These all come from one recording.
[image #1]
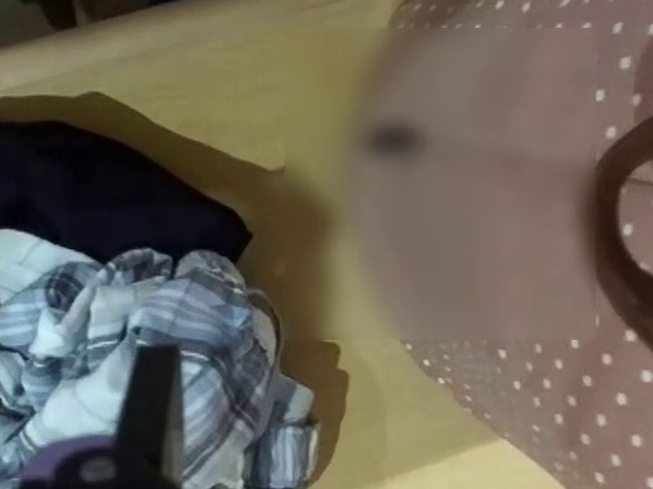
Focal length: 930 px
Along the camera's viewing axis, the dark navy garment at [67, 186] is 535 mm out.
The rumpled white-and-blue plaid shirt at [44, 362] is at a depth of 520 mm.
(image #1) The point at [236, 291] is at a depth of 523 mm.
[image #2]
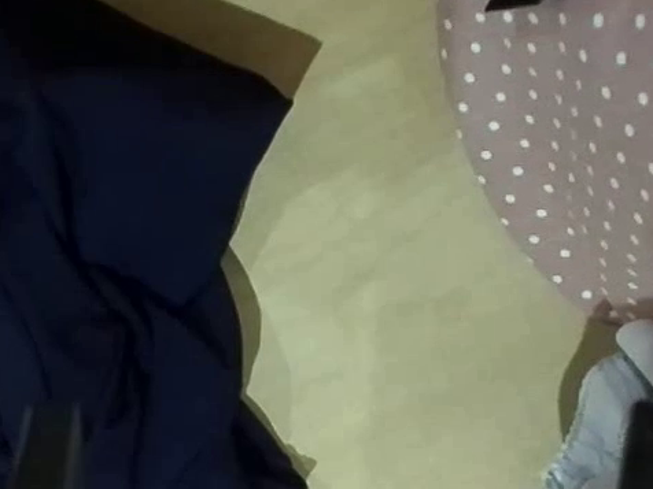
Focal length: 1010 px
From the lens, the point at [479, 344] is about 538 mm away.
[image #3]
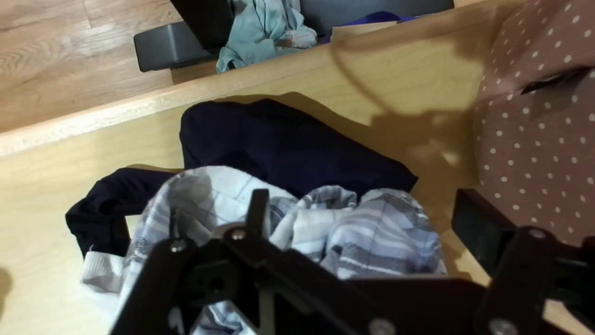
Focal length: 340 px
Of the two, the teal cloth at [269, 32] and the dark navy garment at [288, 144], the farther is the teal cloth.
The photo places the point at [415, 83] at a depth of 329 mm.
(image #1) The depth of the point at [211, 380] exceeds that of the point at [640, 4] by 121 mm.
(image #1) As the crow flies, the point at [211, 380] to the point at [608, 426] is 203 mm.
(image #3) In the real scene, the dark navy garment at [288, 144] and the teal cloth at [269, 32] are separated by 401 mm, point to point.
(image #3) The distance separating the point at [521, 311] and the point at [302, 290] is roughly 48 mm.
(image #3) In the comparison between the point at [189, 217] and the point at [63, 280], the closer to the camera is the point at [189, 217].
